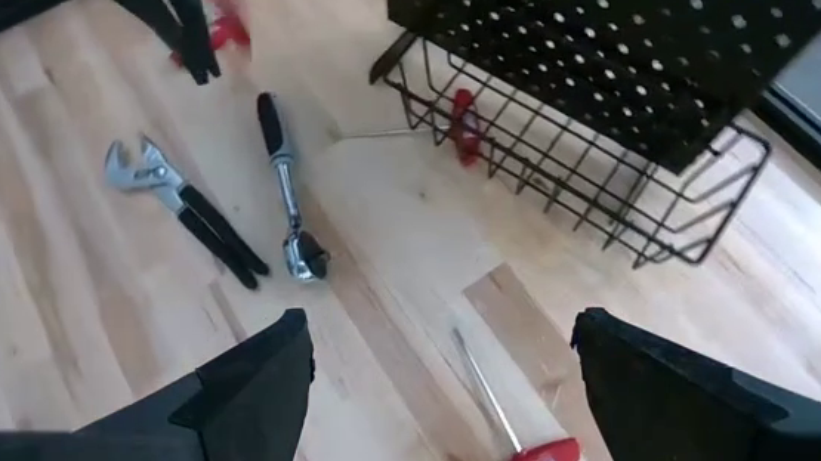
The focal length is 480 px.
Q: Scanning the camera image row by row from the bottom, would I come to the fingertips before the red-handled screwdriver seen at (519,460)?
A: no
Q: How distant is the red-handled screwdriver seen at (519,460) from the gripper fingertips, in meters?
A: approximately 0.270 meters
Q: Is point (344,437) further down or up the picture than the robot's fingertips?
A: down
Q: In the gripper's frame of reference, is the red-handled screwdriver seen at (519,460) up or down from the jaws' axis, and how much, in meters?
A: down: 0.202 meters
